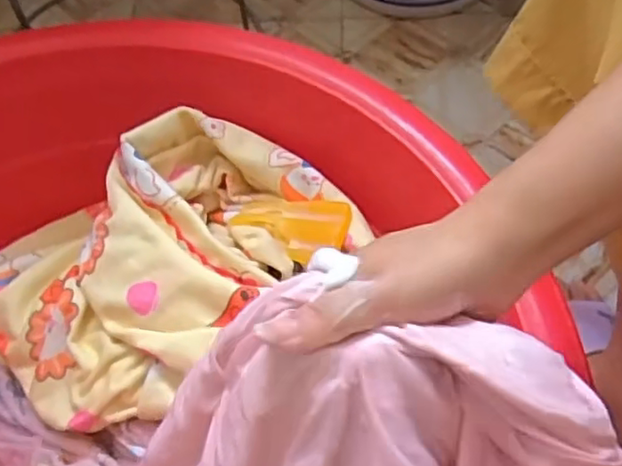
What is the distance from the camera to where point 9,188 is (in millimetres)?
623

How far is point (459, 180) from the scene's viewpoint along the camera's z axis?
1.594 ft

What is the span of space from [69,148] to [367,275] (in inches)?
16.89

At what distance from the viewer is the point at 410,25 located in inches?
34.37

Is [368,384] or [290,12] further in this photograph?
[290,12]

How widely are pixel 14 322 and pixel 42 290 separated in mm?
37

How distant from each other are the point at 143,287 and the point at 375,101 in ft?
0.768

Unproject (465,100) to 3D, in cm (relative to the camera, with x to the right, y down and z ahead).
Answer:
(18.8, -16.1, 80.3)

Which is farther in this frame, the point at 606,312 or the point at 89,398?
the point at 606,312

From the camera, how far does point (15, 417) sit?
1.874 ft

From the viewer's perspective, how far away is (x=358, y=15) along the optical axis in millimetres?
890

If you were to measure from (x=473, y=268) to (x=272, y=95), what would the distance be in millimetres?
316

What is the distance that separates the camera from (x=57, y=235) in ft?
2.110

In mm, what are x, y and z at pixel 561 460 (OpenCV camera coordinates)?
(106, 96, 279)

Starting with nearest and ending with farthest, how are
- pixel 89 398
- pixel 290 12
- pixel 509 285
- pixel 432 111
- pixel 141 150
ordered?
pixel 509 285 < pixel 89 398 < pixel 141 150 < pixel 432 111 < pixel 290 12

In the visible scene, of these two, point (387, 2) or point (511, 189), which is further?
point (387, 2)

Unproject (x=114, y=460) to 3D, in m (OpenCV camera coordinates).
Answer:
(-0.158, 0.182, 0.523)

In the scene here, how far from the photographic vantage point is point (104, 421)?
50.8 cm

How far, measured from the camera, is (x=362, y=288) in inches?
11.40

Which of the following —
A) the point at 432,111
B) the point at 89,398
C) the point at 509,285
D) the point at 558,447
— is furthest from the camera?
the point at 432,111

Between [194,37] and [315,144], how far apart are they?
140 millimetres

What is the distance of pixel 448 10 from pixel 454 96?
14.4 centimetres

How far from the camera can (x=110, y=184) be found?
55.4 centimetres
